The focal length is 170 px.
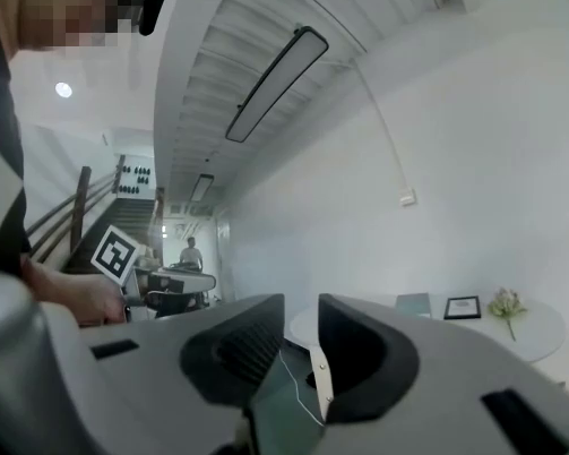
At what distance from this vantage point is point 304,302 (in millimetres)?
1618

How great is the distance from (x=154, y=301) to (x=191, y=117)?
207.4 centimetres

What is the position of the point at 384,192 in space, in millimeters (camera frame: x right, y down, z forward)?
(638, -215, 964)

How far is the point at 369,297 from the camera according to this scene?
3.475 feet

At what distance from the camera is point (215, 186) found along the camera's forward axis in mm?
3713

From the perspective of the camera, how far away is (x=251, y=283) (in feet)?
8.669

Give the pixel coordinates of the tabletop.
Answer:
[543, 323]

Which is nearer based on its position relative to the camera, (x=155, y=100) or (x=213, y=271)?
(x=155, y=100)

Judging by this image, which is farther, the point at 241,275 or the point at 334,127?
the point at 241,275

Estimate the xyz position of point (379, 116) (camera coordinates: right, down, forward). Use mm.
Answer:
(657, -773, 926)

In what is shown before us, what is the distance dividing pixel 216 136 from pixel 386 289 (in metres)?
2.463

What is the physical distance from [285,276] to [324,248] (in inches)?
26.92

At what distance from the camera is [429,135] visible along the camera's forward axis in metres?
0.689

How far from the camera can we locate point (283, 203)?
189.0 cm

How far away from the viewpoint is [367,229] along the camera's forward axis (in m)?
1.078

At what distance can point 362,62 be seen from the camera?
3.103 ft

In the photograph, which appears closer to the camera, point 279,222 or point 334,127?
point 334,127

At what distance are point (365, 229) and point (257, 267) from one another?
1.777m
